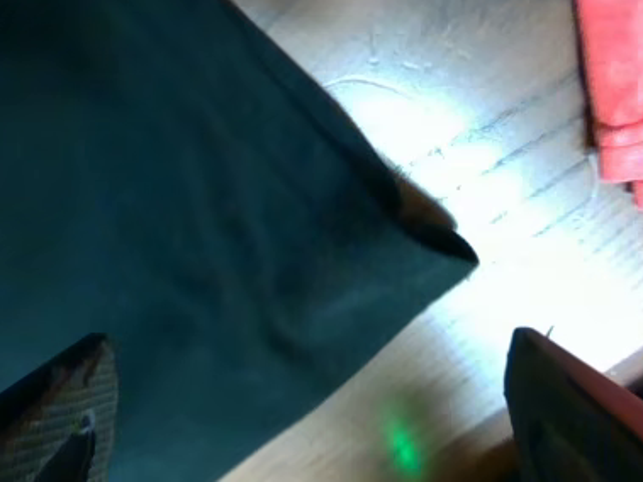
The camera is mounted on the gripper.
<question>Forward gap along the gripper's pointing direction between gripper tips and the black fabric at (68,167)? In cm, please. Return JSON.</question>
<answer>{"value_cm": 5.4}</answer>
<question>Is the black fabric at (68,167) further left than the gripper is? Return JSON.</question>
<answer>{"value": true}</answer>
